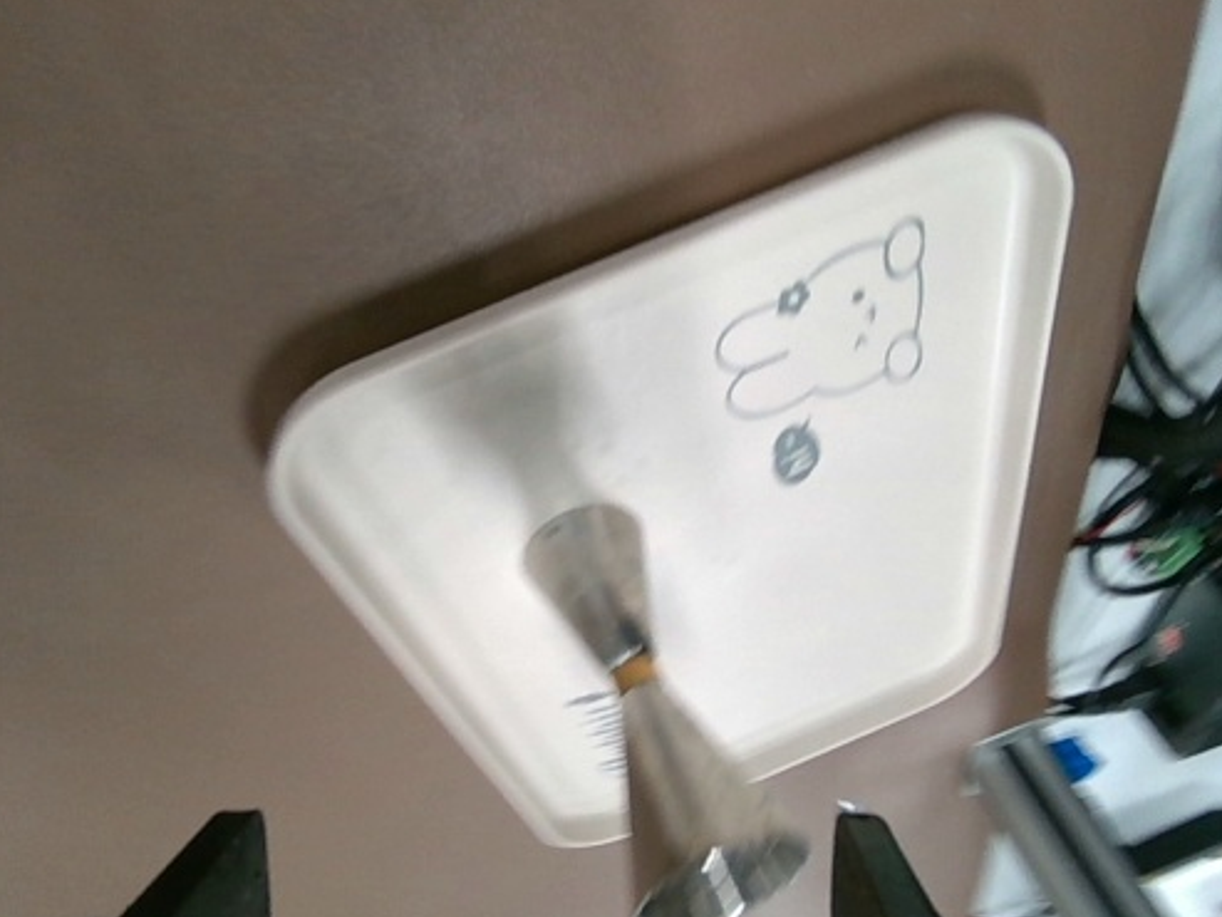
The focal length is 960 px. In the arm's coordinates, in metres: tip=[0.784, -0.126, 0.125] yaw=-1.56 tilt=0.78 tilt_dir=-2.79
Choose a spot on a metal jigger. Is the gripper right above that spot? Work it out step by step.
Metal jigger: pixel (640, 724)
Spot straight below the gripper: (409, 417)
Error right in the picture ≈ 0.038 m
Error up in the picture ≈ -0.064 m
Picture right, in the arm's axes = (cos(yaw), sin(yaw)) = (cos(-1.56), sin(-1.56)) = (0.011, -1.000)
Picture up, in the arm's axes = (-sin(yaw), cos(yaw)) = (1.000, 0.011)
Move = error right × picture right + error up × picture up = 0.038 × (0.011, -1.000) + (-0.064) × (1.000, 0.011) = (-0.064, -0.039) m
New position = tip + move = (0.784, -0.126) + (-0.064, -0.039) = (0.720, -0.165) m
Distance to move = √((-0.064)² + (-0.039)²) = 0.075 m
Lined up (within 0.02 m)? 0.075 ≥ 0.02, so no
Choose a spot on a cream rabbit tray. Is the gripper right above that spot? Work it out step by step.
Cream rabbit tray: pixel (925, 548)
Spot straight below the gripper: (409, 417)
Error right in the picture ≈ 0.184 m
Error up in the picture ≈ -0.124 m
Picture right, in the arm's axes = (cos(yaw), sin(yaw)) = (cos(-1.56), sin(-1.56)) = (0.011, -1.000)
Picture up, in the arm's axes = (-sin(yaw), cos(yaw)) = (1.000, 0.011)
Move = error right × picture right + error up × picture up = 0.184 × (0.011, -1.000) + (-0.124) × (1.000, 0.011) = (-0.122, -0.185) m
New position = tip + move = (0.784, -0.126) + (-0.122, -0.185) = (0.662, -0.311) m
Distance to move = √((-0.122)² + (-0.185)²) = 0.222 m
Lined up (within 0.02 m)? 0.222 ≥ 0.02, so no
